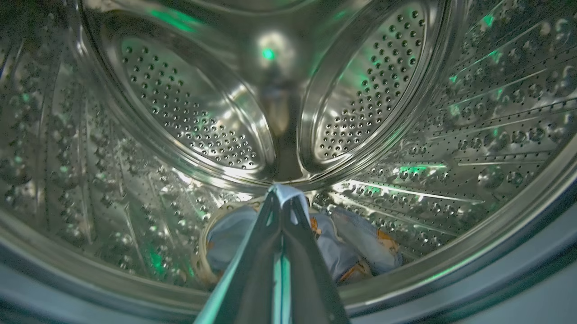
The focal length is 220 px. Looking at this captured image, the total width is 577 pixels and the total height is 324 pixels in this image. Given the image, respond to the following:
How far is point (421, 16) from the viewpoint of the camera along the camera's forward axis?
0.29 m

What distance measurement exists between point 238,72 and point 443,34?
291 millimetres

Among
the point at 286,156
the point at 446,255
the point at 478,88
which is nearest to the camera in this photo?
the point at 446,255

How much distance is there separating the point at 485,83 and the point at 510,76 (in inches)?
1.13

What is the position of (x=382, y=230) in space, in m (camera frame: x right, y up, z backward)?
(0.138, -0.107, -0.321)

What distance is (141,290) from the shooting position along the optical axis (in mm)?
166

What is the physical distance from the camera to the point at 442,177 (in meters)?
0.29

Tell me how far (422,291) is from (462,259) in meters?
0.04

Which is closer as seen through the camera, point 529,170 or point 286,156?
point 529,170

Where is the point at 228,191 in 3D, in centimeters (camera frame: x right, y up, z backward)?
(-10.9, -6.3, -41.1)

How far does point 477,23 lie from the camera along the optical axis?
256 mm

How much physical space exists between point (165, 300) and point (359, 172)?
352mm

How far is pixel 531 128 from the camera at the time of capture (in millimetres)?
209

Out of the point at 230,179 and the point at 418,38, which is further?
the point at 230,179

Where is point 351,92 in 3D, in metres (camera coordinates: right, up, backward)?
(0.104, 0.104, -0.362)

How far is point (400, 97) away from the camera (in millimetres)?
366

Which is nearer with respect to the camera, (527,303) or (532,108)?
(527,303)

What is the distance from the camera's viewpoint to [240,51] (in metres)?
0.31

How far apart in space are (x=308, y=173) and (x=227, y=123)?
17.9 cm

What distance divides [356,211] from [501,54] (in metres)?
0.27

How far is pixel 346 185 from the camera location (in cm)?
42.5

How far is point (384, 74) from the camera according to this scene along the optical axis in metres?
0.35

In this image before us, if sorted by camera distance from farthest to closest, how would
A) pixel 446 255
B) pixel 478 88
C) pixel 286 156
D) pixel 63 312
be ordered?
pixel 286 156 > pixel 478 88 > pixel 446 255 > pixel 63 312
